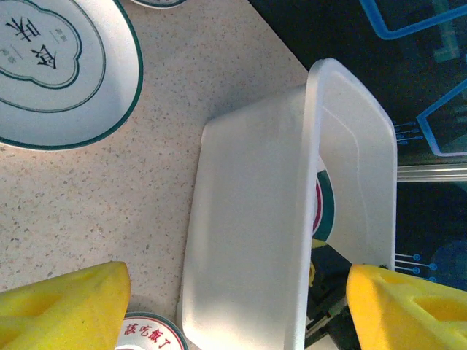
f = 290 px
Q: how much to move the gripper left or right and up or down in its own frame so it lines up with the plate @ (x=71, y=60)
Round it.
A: Left by 16 cm, then up by 5 cm.
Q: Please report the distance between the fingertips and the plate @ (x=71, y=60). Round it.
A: About 27 cm.
